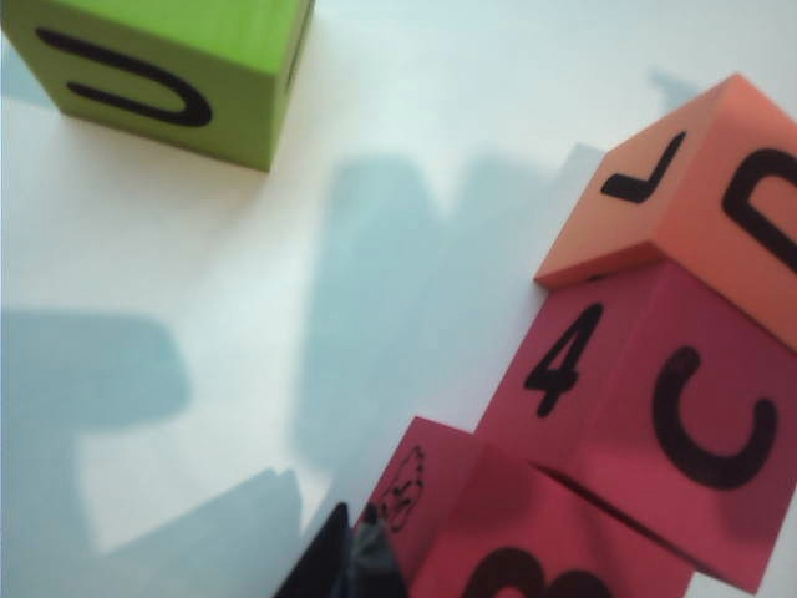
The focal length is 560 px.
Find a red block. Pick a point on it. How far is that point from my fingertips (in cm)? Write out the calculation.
Where the fingertips would meet: pixel (353, 527), depth ≈ 9.5 cm
Red block: pixel (643, 389), depth ≈ 11.0 cm
Ahead = object depth − fingertip depth = 11.0 − 9.5 = 1.5 cm
Right of the fingertips ≈ 5.5 cm
Down from the fingertips ≈ -2.1 cm
Total distance = √(ahead² + right² + down²) = √(1.5² + 5.5² + (-2.1)²) = 6.1 cm
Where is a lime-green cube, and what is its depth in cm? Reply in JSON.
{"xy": [189, 74], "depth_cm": 10.5}
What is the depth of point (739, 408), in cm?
11.6
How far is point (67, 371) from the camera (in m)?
0.13
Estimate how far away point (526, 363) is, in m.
0.15
